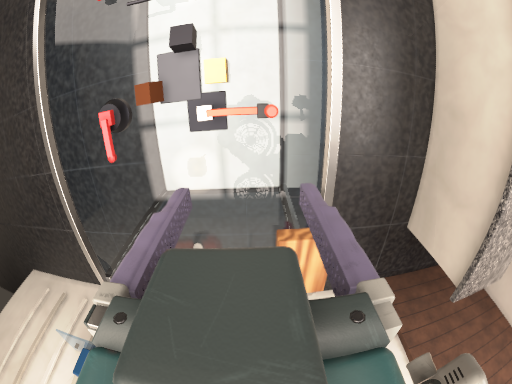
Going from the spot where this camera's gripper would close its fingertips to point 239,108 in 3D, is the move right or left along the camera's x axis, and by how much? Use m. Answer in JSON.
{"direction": "left", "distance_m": 0.026}

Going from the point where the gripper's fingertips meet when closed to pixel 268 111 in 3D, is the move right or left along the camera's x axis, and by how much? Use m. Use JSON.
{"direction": "right", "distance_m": 0.033}

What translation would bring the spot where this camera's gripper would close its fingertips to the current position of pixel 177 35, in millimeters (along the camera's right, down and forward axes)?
(-155, -328, 213)

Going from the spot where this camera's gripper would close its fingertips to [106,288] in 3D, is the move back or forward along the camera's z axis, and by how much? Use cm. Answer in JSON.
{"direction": "back", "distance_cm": 9.9}

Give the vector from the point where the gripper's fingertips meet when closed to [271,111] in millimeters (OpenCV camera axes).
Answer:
(39, -163, 269)

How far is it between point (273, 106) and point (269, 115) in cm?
2.0

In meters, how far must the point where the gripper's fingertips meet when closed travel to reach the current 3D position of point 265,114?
0.326

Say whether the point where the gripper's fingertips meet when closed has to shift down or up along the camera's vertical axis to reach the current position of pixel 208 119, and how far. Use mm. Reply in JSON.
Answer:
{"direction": "up", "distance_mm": 159}

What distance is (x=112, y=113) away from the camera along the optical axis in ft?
1.446

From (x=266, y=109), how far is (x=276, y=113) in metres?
0.021

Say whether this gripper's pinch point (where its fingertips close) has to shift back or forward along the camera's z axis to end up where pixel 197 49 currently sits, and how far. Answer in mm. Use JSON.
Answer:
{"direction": "forward", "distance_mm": 257}

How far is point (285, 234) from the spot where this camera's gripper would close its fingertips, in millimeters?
475

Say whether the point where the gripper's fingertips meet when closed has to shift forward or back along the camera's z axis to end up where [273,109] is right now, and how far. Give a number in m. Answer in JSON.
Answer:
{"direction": "forward", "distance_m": 0.267}

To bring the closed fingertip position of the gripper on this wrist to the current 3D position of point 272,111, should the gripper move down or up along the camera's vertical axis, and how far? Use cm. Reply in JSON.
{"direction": "up", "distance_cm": 16.3}

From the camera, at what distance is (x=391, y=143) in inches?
55.26

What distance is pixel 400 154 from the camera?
1.439 meters

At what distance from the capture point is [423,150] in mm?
1422

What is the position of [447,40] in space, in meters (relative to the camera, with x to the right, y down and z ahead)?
(1.299, -1.028, 0.924)

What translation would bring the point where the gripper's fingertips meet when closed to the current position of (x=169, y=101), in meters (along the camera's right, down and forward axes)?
(-0.191, -0.211, 0.306)
